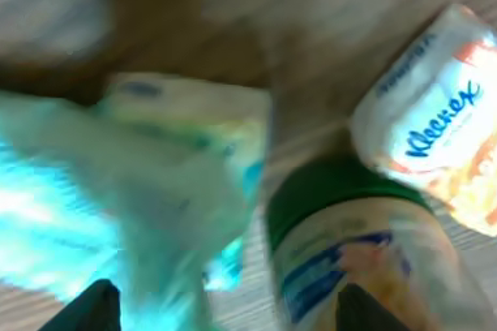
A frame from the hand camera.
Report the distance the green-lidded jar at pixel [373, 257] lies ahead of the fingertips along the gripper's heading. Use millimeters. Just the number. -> 29
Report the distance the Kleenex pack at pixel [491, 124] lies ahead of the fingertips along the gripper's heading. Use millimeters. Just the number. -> 47
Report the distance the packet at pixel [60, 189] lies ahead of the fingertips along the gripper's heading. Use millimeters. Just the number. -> 28
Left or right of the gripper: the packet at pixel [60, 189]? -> left
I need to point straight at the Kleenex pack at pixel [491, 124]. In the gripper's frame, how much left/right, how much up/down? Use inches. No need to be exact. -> 3 to the right; 1 up
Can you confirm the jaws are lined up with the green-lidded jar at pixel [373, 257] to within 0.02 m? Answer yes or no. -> no
